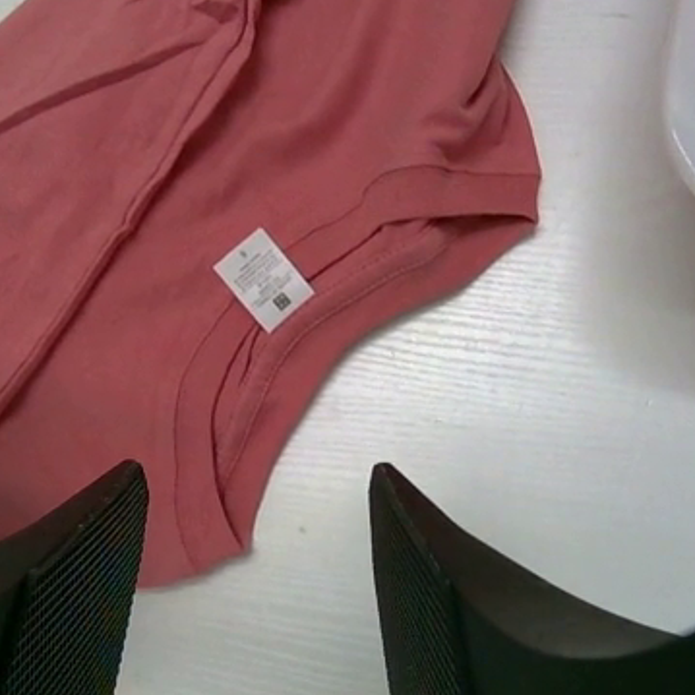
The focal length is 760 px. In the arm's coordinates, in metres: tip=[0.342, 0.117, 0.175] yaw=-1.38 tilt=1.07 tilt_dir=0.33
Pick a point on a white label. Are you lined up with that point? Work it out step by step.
White label: at (264, 279)
Going straight down, the gripper lands at: (366, 501)
Error right in the picture ≈ -0.039 m
Error up in the picture ≈ 0.090 m
Picture right, in the arm's axes = (cos(yaw), sin(yaw)) = (cos(-1.38), sin(-1.38)) = (0.190, -0.982)
Picture up, in the arm's axes = (-sin(yaw), cos(yaw)) = (0.982, 0.190)
Move = error right × picture right + error up × picture up = -0.039 × (0.190, -0.982) + 0.090 × (0.982, 0.190) = (0.081, 0.055) m
New position = tip + move = (0.342, 0.117) + (0.081, 0.055) = (0.423, 0.172) m
Length of the move = √(0.081² + 0.055²) = 0.098 m
Lined up (within 0.02 m)? 0.098 ≥ 0.02, so no
